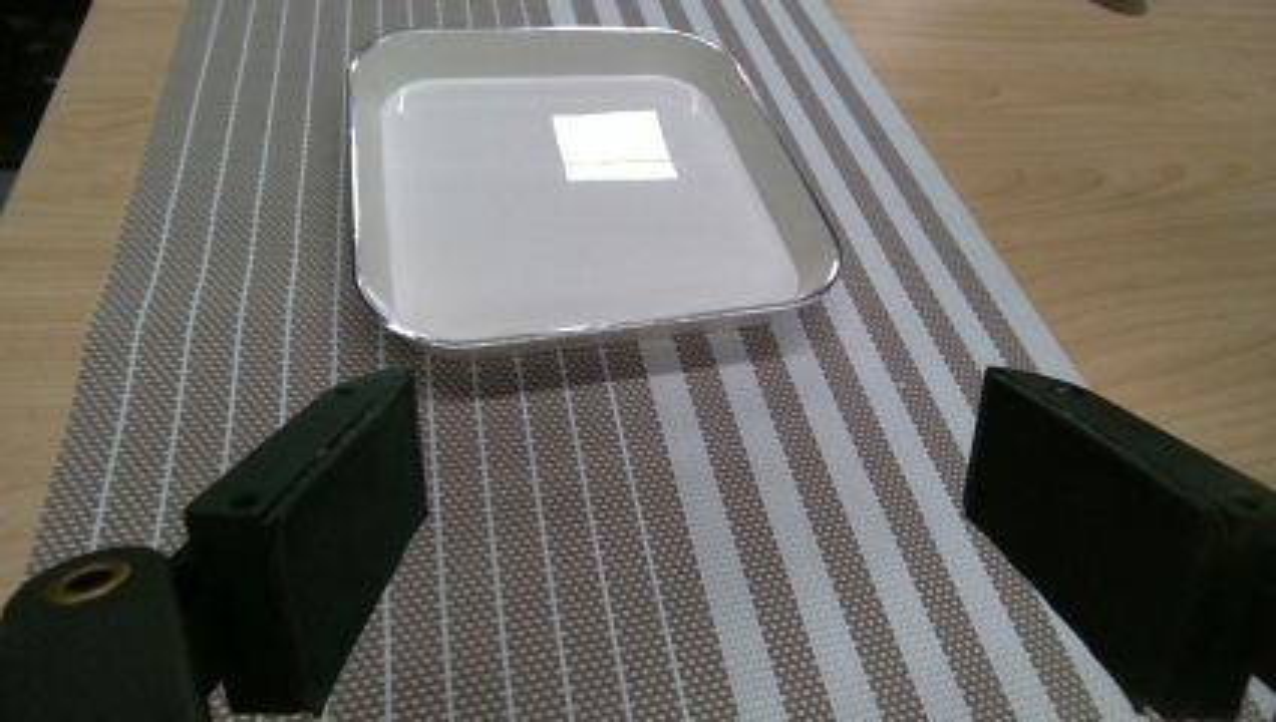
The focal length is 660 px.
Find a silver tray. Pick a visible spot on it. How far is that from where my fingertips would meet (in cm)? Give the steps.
Where the fingertips would meet: at (693, 404), depth ~ 11.4 cm
Silver tray: at (588, 209), depth ~ 23.2 cm
Forward = object depth - fingertip depth = 23.2 - 11.4 = 11.8 cm
Right of the fingertips ~ -2.7 cm
Down from the fingertips ~ -6.2 cm
Total distance = sqrt(forward**2 + right**2 + down**2) = sqrt(11.8**2 + (-2.7)**2 + (-6.2)**2) = 13.6 cm
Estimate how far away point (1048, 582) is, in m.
0.08
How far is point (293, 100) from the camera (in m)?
0.24
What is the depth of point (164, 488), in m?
0.16
